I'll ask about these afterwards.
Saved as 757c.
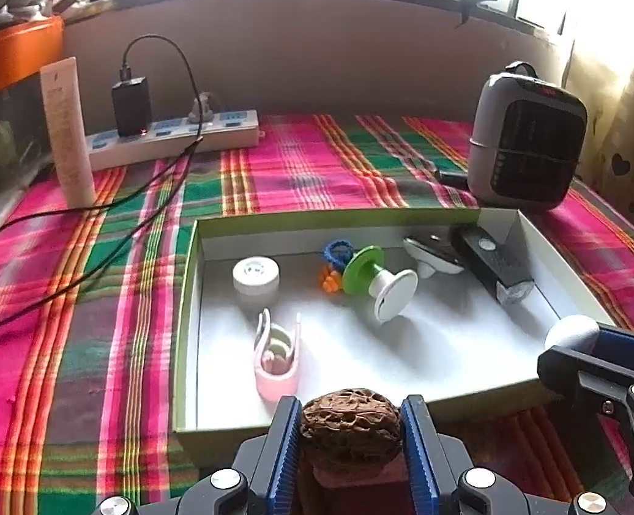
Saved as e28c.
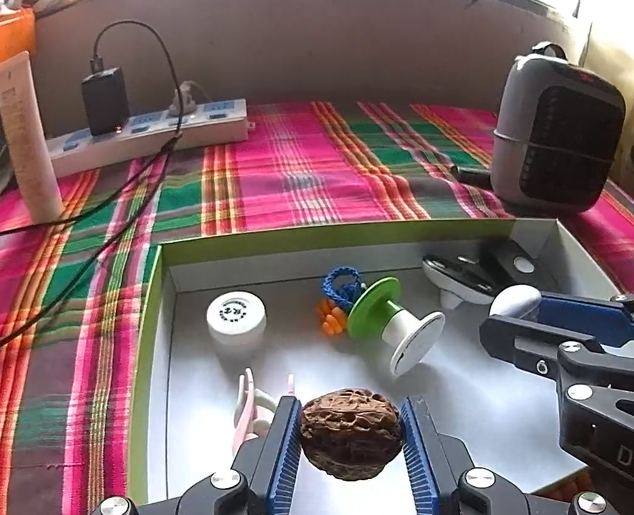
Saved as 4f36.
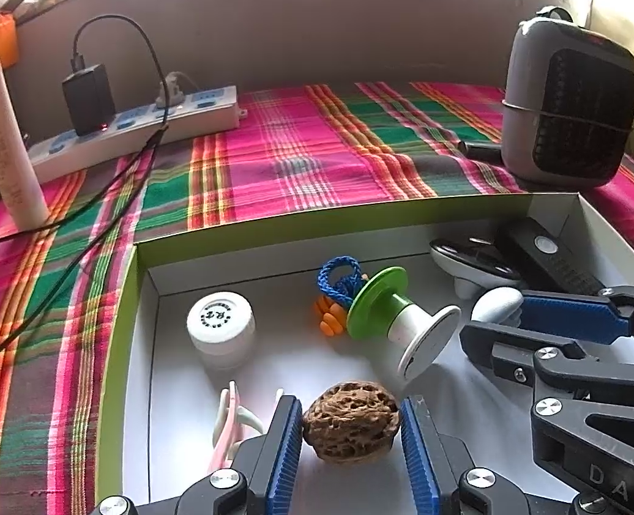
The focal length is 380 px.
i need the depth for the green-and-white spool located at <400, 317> 0.130 metres
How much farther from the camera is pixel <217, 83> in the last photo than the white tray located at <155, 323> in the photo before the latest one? 0.325 metres
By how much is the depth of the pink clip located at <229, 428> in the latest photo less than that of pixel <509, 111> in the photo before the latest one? 0.134 metres
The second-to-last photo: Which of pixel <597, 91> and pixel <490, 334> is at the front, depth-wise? pixel <490, 334>
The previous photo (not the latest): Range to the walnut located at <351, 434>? 0.093 metres
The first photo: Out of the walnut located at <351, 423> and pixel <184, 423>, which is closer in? the walnut located at <351, 423>
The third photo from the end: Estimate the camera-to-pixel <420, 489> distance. 0.075 metres
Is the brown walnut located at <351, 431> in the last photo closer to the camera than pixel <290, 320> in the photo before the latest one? yes
